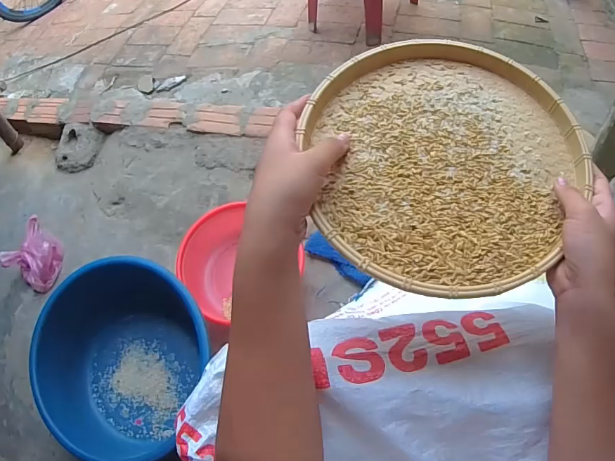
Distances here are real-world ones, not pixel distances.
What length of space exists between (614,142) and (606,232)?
446mm

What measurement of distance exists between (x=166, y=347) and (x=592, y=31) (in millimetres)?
1666

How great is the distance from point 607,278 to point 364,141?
243mm

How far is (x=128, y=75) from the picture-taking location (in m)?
1.364

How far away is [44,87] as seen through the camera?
140.4 centimetres

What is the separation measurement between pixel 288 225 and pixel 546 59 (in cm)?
121.4

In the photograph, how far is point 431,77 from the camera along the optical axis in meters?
0.412

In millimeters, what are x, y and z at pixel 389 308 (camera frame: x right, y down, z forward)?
(149, 148, 790)

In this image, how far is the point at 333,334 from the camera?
1.401 ft

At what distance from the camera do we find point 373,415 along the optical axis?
0.352 m

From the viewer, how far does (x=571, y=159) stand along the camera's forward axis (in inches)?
14.11

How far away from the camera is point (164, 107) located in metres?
1.121

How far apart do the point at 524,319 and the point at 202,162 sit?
2.794ft

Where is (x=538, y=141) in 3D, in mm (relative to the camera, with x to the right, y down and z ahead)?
(221, -83, 368)

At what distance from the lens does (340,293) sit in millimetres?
892

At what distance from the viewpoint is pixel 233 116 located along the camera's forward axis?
1.077 meters

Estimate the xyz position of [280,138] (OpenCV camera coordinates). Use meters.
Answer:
(-0.024, -0.076, 0.359)
